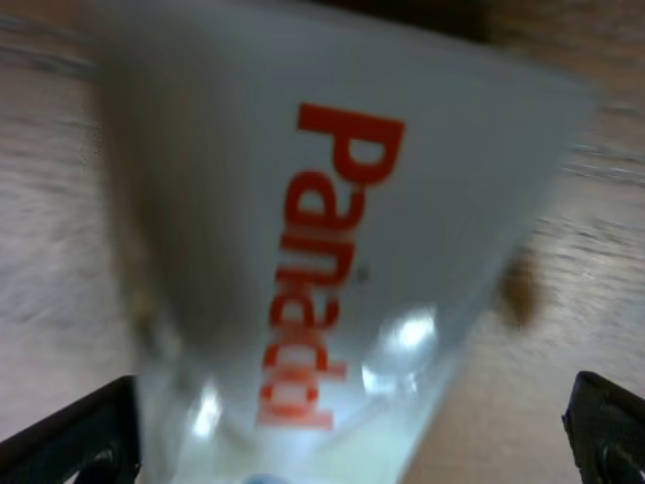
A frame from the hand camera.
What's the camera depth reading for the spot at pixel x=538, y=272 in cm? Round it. 9
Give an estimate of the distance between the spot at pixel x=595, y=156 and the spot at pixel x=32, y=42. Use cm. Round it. 9
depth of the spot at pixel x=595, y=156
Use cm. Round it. 7
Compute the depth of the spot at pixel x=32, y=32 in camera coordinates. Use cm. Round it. 7
